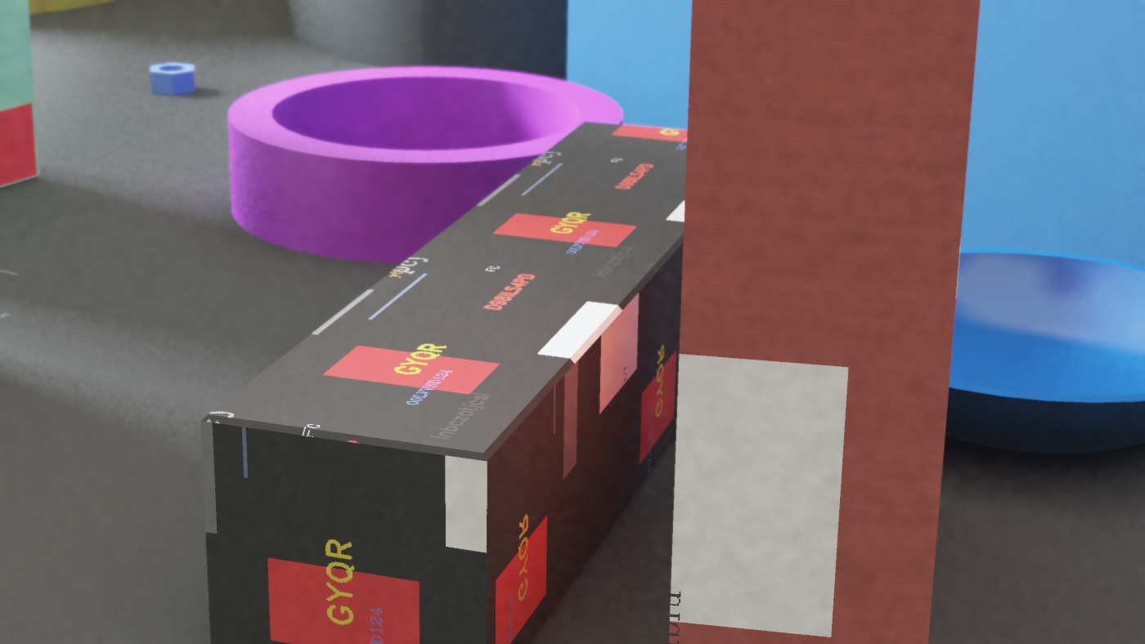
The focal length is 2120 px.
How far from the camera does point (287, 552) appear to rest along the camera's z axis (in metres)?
0.299

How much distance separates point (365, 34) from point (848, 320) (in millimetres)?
435

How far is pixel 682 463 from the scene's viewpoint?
0.900 ft

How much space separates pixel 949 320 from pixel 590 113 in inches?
10.70

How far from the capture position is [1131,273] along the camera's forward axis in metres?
0.429

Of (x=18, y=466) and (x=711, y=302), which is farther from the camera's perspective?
(x=18, y=466)

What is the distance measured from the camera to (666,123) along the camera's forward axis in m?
0.549

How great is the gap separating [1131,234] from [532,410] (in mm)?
201

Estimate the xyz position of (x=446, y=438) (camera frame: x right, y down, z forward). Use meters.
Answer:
(-0.017, 0.016, 0.290)

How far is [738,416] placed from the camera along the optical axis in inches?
10.66

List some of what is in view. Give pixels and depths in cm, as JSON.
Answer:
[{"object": "bowl", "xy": [1048, 351], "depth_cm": 42.6}, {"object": "nut", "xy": [172, 78], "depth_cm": 63.4}]

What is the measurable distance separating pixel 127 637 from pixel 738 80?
0.424 feet

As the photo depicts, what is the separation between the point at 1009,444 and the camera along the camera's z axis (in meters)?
0.376

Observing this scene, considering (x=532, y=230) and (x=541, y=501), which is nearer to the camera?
(x=541, y=501)

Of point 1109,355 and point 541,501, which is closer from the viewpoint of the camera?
point 541,501

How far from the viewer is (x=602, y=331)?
33.3cm

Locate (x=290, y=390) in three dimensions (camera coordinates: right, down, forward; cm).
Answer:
(-4.1, 1.0, 30.6)

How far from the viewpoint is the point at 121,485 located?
0.368m
